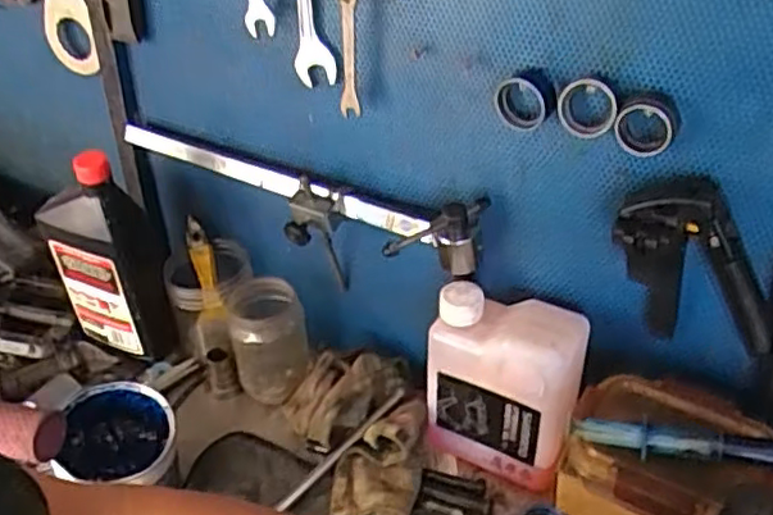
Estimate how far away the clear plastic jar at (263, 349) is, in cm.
77.4
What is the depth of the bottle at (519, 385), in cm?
67.2
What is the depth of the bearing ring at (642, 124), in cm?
51.9
